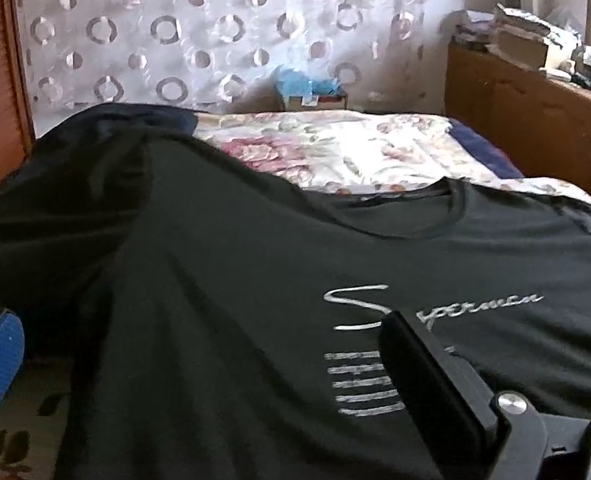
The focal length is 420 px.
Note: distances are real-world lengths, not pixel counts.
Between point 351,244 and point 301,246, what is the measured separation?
0.050 m

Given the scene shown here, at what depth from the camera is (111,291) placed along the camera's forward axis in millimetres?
203

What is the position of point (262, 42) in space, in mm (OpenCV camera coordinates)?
(-132, -956, 1916)

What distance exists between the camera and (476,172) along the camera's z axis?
1184 millimetres

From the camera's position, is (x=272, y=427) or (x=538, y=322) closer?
(x=272, y=427)

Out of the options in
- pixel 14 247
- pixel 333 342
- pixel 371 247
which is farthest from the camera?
pixel 371 247

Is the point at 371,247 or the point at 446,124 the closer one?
the point at 371,247

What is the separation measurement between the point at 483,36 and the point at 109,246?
2236 mm

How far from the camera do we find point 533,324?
0.297m

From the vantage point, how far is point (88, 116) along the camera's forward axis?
365 millimetres

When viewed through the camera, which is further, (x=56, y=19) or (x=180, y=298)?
(x=56, y=19)

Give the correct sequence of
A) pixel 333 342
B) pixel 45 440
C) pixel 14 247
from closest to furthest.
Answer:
1. pixel 45 440
2. pixel 14 247
3. pixel 333 342

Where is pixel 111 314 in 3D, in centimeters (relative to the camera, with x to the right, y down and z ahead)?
(-9.0, 3.9, 19.6)

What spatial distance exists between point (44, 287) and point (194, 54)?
75.94 inches

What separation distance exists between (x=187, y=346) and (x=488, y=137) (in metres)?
2.104

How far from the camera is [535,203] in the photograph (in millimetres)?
456

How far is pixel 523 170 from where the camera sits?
1741 mm

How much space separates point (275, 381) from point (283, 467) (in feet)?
0.171

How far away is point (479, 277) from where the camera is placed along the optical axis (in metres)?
0.345

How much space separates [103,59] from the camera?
1.760m

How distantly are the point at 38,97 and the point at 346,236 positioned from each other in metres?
2.047

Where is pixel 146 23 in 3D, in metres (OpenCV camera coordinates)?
(-0.666, -1.018, 1.720)

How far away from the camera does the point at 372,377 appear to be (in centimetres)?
24.9
